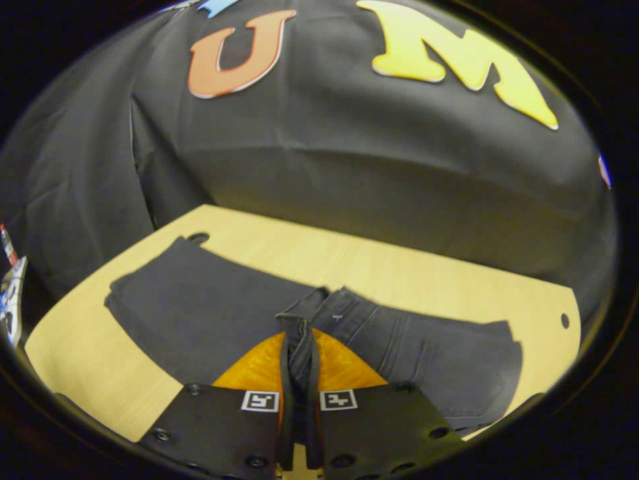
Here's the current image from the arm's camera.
Prompt: Determine the distance from the point at column 191, row 293 to the point at column 311, row 393. (in centimetres)
Response: 24.7 centimeters.

Prompt: Tell me: the point at column 311, row 393 or the point at column 129, row 186, which is nearer the camera?
Response: The point at column 311, row 393.

Prompt: Distance, the point at column 158, row 313 to the point at column 363, row 287 (centimetres)?
Response: 31.9 centimeters.

Prompt: distance the point at column 446, row 252 and the point at column 460, row 136
(in centimetres)
Response: 30.8 centimeters.

Prompt: From this vantage point, how far off is the point at column 446, row 252 (centimetres)?
Response: 46.4 centimeters.

Prompt: What's the camera's distance to the point at column 158, row 313 (centimetres)?
Response: 19.9 centimeters.

